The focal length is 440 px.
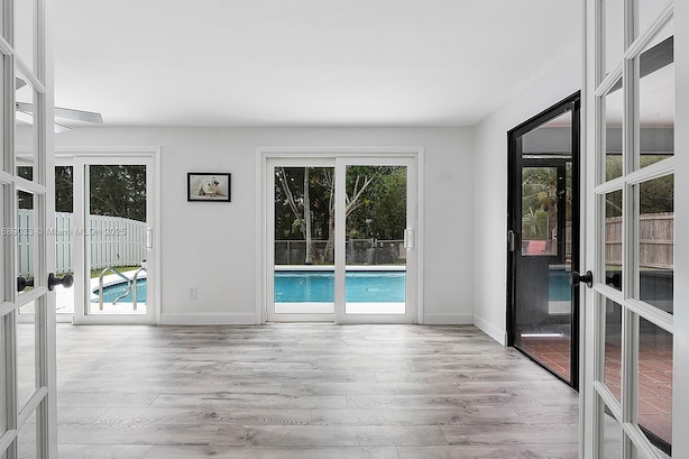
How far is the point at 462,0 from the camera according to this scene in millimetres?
2353

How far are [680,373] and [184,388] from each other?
2.97 meters

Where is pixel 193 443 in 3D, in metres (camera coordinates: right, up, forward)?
(-0.79, -1.12, 2.27)

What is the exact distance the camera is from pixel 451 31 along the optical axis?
270cm

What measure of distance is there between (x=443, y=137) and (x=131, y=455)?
14.1ft

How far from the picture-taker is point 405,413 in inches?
104

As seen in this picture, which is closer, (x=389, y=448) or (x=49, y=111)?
(x=49, y=111)

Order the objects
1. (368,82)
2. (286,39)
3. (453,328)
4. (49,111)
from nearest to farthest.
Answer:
(49,111)
(286,39)
(368,82)
(453,328)

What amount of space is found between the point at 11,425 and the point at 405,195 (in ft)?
14.8

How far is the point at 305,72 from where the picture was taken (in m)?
3.36

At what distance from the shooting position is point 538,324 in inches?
146

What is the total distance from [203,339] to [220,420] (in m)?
2.03

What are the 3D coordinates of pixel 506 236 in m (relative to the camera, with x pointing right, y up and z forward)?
(1.54, -0.06, 4.18)

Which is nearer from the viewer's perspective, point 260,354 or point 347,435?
point 347,435

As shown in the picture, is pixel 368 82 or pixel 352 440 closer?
pixel 352 440

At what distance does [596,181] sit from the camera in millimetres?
1352

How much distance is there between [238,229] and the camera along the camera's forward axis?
5.13 metres

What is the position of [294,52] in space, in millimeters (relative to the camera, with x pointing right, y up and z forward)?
(-341, 1209, 2988)

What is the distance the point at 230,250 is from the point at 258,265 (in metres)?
0.37

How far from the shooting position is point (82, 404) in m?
2.77

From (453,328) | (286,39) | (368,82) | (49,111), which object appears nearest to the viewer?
(49,111)

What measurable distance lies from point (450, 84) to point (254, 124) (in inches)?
90.7

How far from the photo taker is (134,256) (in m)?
5.10
